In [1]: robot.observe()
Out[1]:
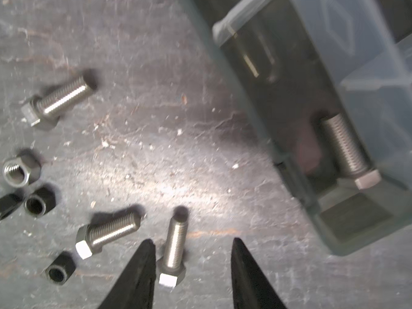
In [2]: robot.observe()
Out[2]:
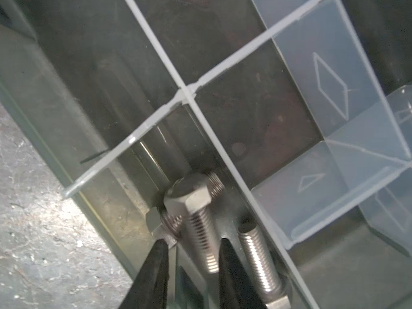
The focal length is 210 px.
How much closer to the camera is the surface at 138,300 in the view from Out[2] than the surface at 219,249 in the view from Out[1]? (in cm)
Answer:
12.9 centimeters.
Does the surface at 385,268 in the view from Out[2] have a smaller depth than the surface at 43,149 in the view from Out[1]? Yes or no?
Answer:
Yes.
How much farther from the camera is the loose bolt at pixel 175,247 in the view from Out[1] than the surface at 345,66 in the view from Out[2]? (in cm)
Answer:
9.1 centimeters.
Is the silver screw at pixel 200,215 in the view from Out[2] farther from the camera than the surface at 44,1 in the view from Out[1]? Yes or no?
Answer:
No.
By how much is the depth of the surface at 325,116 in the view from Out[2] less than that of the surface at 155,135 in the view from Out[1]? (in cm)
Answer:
4.1 centimeters.
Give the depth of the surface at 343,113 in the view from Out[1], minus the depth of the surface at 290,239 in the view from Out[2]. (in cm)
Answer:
6.4 centimeters.
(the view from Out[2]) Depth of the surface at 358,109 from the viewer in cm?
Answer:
About 9.8 centimeters.
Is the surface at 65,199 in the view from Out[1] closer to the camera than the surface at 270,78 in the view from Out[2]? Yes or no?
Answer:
No.
